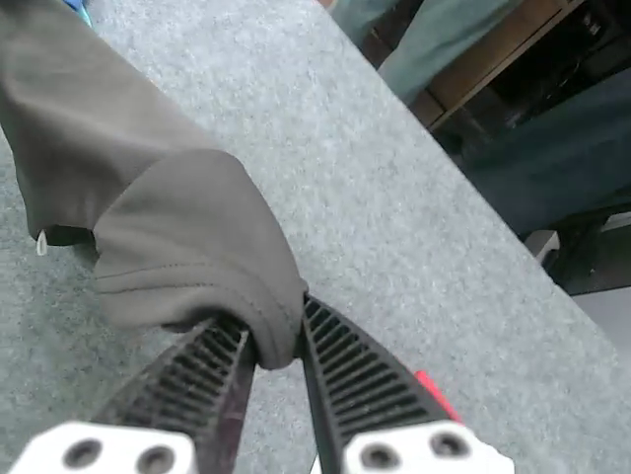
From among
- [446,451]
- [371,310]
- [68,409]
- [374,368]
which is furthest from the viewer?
[371,310]

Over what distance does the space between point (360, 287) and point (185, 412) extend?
1.065 feet

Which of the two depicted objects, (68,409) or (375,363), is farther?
(68,409)

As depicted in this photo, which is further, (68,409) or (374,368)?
(68,409)

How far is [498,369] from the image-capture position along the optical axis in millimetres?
426

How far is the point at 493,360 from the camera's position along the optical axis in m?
0.43

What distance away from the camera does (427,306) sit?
421 millimetres

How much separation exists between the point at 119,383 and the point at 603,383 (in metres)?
0.47

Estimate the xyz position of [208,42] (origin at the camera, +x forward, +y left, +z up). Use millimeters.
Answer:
(427, 96, 180)

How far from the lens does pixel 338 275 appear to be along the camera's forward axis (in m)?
0.40

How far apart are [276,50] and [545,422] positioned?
1.459 feet

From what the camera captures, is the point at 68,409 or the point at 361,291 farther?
the point at 361,291

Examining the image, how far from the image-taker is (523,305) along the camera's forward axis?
18.09 inches

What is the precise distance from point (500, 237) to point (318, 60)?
0.27m

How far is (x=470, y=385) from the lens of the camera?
1.348 feet

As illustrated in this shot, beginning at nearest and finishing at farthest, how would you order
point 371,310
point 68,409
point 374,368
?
1. point 374,368
2. point 68,409
3. point 371,310

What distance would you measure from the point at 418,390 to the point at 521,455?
0.40 m

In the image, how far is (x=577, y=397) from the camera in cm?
44.8

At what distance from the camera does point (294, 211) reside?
40.3cm

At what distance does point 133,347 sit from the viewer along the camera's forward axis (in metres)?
0.33

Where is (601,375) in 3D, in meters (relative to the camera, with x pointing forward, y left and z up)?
(0.467, -0.304, -0.149)

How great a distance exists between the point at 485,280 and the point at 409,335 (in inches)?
4.28

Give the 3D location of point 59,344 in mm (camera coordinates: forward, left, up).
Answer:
(311, 173, -77)
